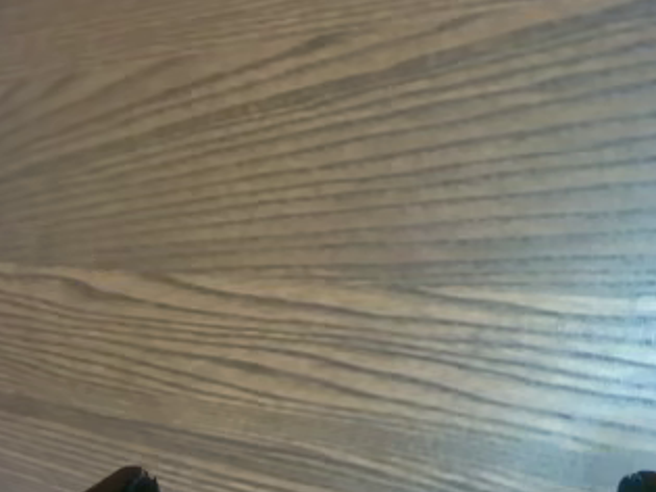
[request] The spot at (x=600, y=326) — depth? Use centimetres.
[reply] Roughly 23.3 centimetres
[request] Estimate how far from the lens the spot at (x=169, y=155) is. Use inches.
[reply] Roughly 14.4 inches
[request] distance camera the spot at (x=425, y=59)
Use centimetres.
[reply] Roughly 29.6 centimetres
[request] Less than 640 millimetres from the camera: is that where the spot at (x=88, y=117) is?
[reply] Yes
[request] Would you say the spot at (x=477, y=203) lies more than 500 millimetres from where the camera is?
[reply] No
